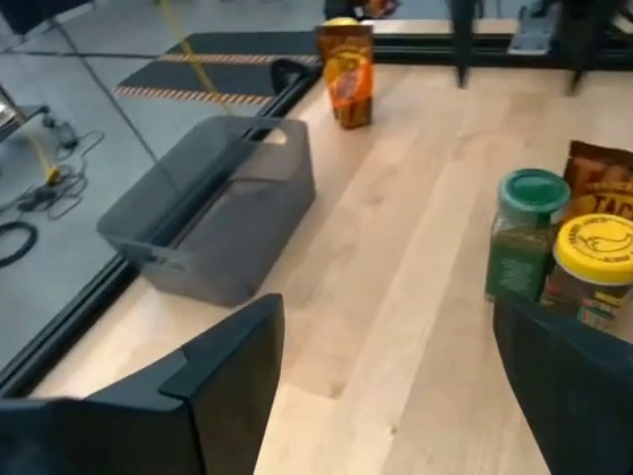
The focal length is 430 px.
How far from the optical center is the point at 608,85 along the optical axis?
52.5cm

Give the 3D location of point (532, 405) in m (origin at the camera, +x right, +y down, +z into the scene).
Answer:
(0.045, 0.035, 0.084)

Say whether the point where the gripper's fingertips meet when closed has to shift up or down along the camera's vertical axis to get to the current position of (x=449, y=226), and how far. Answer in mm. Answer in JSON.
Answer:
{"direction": "up", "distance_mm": 31}

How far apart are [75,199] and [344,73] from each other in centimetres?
230.3

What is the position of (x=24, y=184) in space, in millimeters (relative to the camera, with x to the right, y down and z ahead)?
(-1742, -319, 2662)

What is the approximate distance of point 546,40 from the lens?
1.945 feet

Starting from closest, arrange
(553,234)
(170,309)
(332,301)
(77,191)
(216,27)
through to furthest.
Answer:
1. (553,234)
2. (332,301)
3. (170,309)
4. (77,191)
5. (216,27)

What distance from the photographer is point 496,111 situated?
0.535 metres

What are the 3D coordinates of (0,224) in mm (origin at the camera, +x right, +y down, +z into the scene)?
(-1681, -66, 2381)

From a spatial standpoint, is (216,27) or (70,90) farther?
(216,27)

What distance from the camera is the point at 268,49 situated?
3380mm

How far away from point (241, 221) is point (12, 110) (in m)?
3.248

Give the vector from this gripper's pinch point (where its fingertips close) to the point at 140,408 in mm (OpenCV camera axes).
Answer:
(-37, -1, -61)

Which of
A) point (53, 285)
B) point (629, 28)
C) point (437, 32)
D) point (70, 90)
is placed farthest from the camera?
point (70, 90)

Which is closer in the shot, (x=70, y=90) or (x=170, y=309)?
(x=170, y=309)

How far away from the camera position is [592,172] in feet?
0.904

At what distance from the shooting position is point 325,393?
31.7 centimetres

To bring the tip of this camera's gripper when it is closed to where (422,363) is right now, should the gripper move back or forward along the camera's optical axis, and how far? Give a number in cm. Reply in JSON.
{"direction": "forward", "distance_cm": 20.8}

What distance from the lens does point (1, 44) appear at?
4.773 metres

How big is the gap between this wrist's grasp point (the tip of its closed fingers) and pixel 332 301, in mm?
271

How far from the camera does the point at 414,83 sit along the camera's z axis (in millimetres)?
628

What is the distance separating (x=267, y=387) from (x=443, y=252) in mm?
324

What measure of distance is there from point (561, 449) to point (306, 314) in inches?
11.97

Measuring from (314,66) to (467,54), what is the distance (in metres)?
0.485

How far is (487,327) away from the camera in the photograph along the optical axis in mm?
325

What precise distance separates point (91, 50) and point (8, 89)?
0.814 metres

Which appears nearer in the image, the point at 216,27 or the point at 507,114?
the point at 507,114
